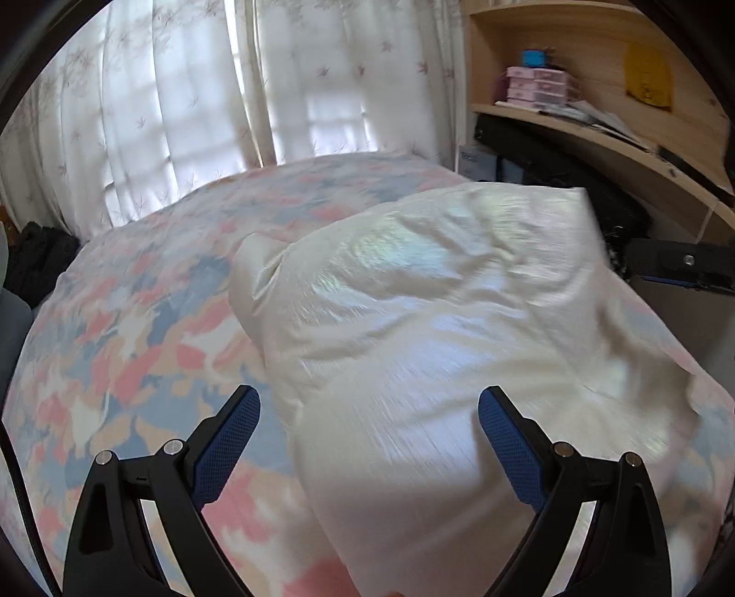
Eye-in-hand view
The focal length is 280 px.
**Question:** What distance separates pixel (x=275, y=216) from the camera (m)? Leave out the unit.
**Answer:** 0.614

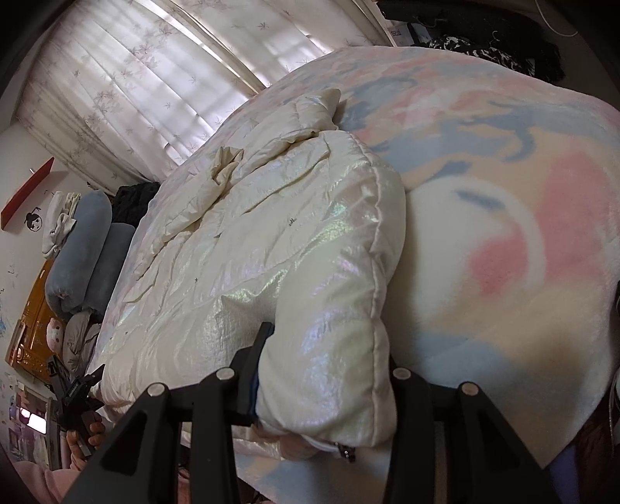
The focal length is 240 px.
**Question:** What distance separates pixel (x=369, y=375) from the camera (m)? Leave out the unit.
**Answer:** 0.066

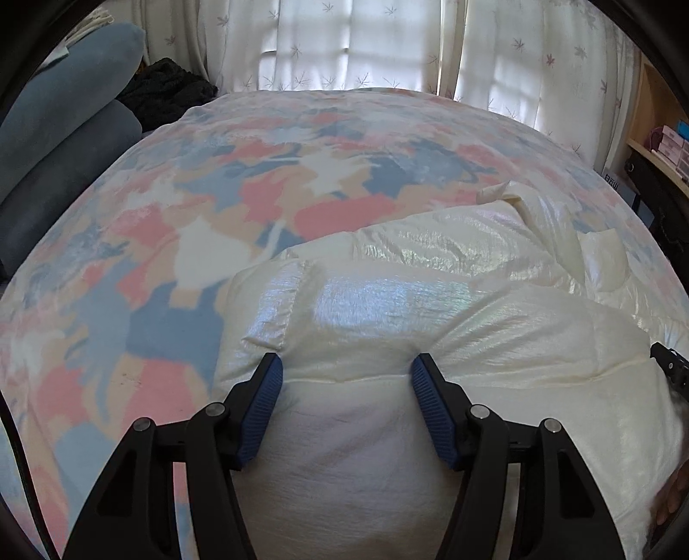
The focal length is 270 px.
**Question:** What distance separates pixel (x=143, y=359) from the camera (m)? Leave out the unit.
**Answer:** 0.151

